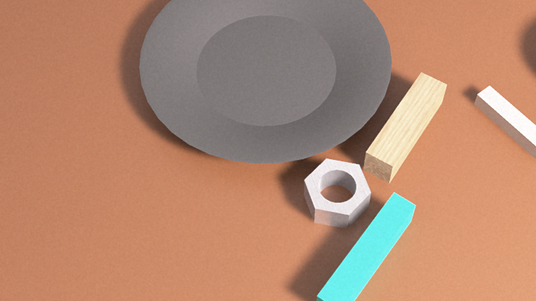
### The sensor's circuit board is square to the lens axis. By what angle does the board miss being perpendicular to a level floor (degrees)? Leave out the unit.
58

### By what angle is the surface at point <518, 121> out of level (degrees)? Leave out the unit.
0

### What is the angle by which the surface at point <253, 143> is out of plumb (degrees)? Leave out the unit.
70

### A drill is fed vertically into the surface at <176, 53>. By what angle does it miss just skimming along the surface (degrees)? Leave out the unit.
70

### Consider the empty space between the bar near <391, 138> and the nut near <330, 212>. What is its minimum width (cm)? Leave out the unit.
1

